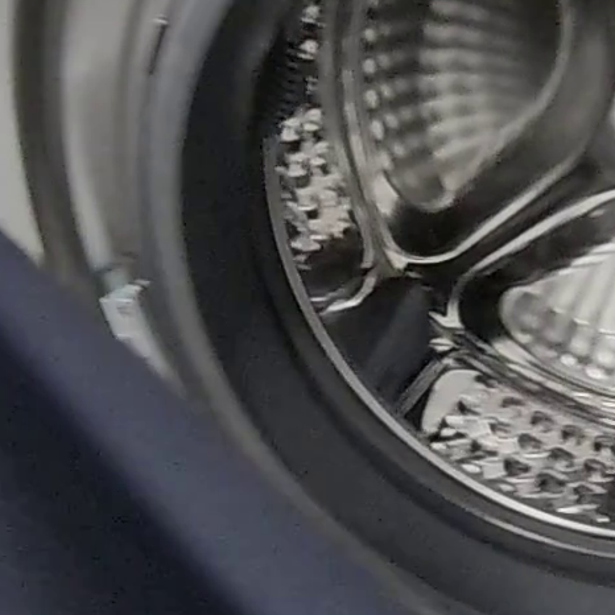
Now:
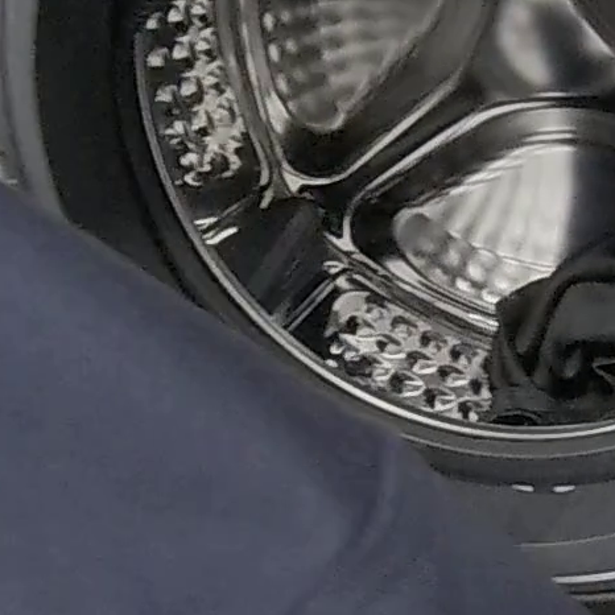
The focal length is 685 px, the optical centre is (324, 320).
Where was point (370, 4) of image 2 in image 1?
[467, 78]
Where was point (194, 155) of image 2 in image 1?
[303, 237]
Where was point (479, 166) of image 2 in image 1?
[591, 247]
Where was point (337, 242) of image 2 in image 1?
[442, 320]
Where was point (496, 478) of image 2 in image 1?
out of view
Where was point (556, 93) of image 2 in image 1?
out of view
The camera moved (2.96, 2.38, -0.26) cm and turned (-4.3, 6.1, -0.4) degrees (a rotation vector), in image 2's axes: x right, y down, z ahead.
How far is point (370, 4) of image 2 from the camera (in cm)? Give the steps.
Match in image 1: (467, 78)
Lens distortion: too large to triangulate
Estimated depth: about 46.8 cm
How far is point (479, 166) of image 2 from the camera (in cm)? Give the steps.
Match in image 1: (591, 247)
Lens distortion: too large to triangulate
Estimated depth: about 49.3 cm
